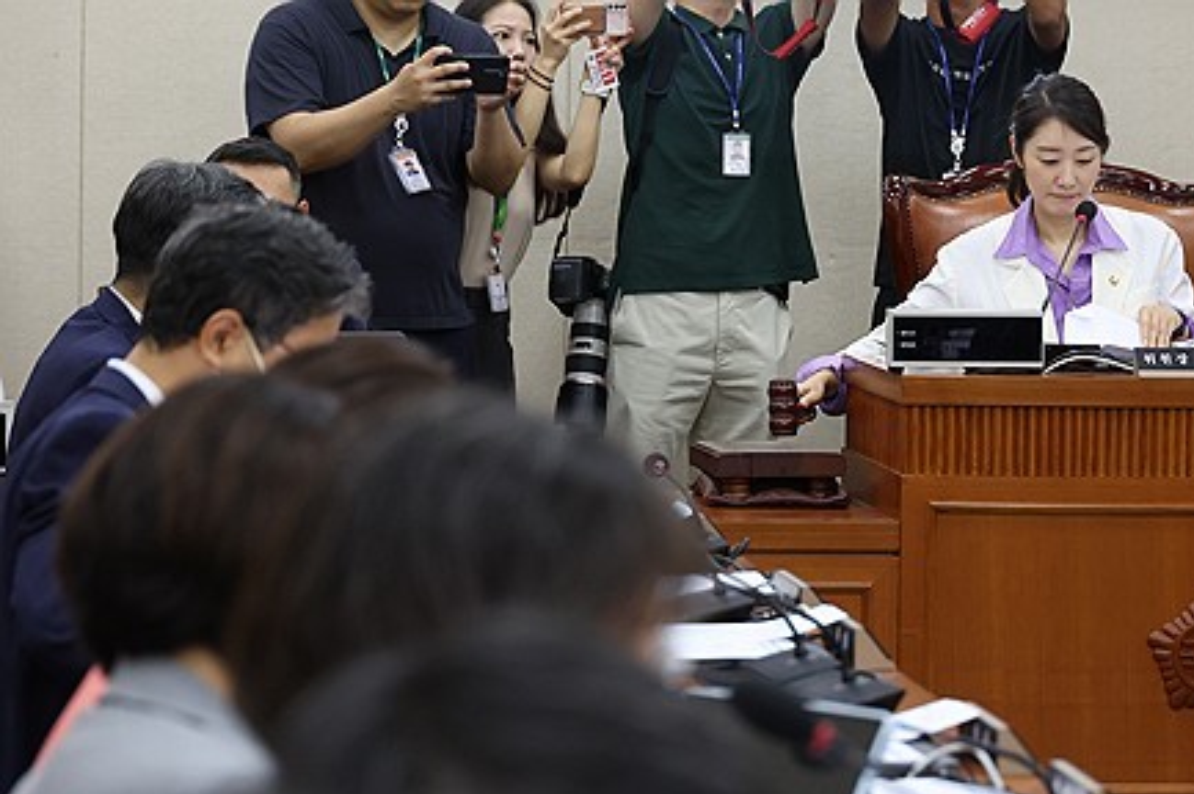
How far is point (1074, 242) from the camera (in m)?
7.922
